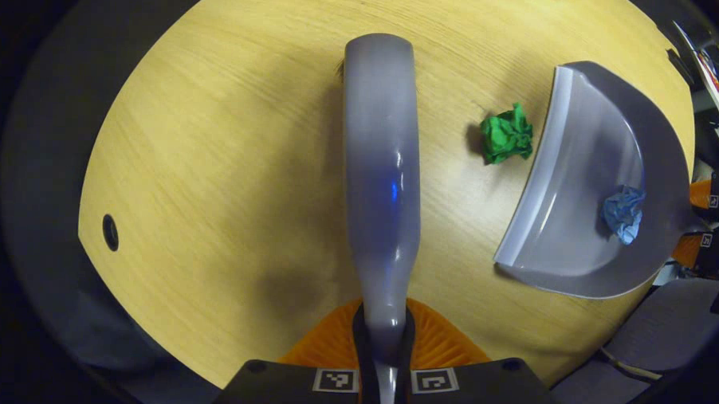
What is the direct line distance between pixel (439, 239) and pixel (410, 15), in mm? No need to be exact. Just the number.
219
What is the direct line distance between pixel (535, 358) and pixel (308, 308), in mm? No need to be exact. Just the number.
241
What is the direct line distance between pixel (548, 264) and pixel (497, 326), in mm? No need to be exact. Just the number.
76
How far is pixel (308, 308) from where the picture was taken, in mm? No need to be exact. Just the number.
193
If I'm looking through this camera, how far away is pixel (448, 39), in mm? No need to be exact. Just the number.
162
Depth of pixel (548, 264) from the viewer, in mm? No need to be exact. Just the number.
161
